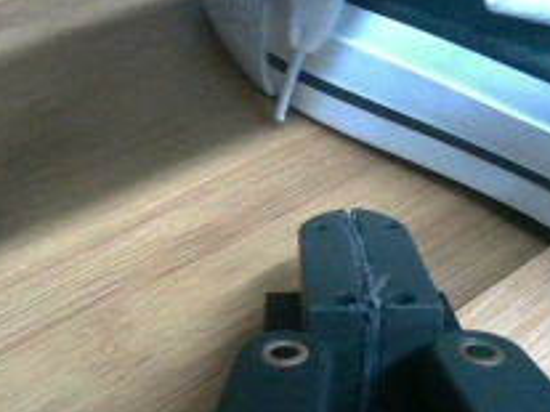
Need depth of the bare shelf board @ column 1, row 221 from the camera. 13.4cm
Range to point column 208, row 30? 18.3cm
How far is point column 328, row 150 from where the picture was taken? 14.2cm
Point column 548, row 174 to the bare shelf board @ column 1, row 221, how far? 11.7cm
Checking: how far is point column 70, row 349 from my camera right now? 10.9cm
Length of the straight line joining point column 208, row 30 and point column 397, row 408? 14.0cm
